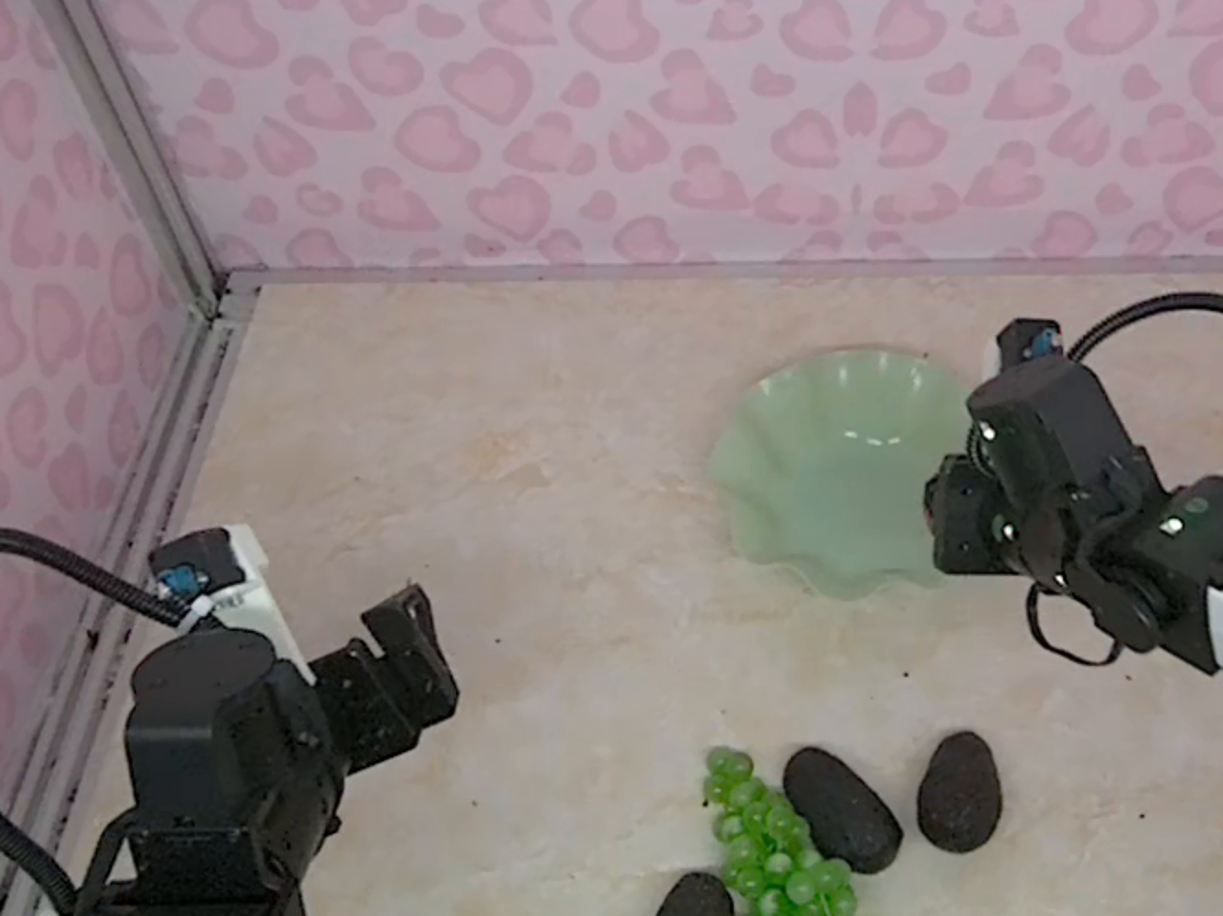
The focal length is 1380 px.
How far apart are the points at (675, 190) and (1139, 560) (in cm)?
68.5
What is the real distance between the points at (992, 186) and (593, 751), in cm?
58.7
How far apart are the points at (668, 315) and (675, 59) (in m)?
0.23
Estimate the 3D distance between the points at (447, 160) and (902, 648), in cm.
56.2
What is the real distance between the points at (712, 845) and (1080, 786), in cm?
25.1
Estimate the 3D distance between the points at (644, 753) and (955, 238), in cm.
55.0
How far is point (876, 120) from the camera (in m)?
1.15
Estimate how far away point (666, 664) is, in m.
0.99
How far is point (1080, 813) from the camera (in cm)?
91.2
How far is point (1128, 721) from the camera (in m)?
0.95
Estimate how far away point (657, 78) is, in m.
1.12
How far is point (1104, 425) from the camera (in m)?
0.67
